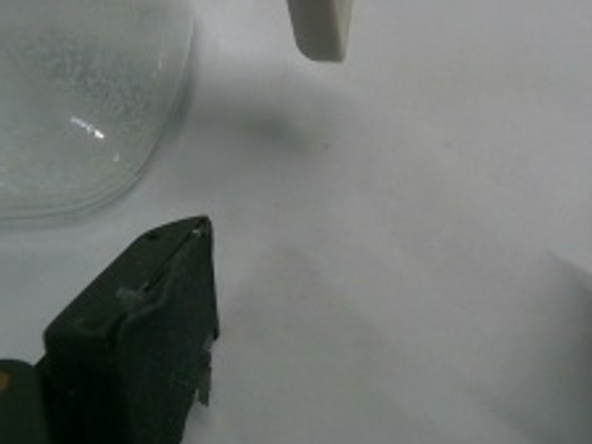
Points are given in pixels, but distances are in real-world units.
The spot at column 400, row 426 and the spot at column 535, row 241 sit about 44 millimeters from each other.
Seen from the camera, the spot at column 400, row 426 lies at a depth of 96 millimeters.
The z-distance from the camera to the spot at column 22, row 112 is 137 millimeters.
